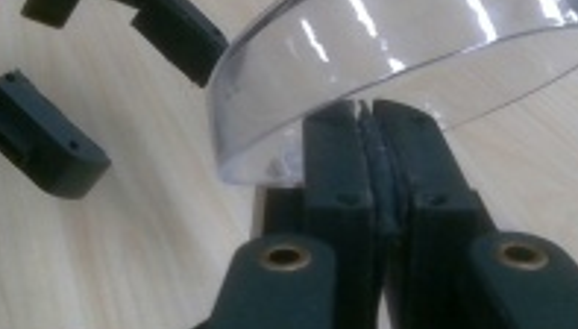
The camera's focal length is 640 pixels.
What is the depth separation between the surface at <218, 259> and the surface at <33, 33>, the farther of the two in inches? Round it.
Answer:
4
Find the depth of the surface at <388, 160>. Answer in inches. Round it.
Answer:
4
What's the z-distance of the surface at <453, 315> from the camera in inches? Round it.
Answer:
3
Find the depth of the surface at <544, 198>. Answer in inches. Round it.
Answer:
12
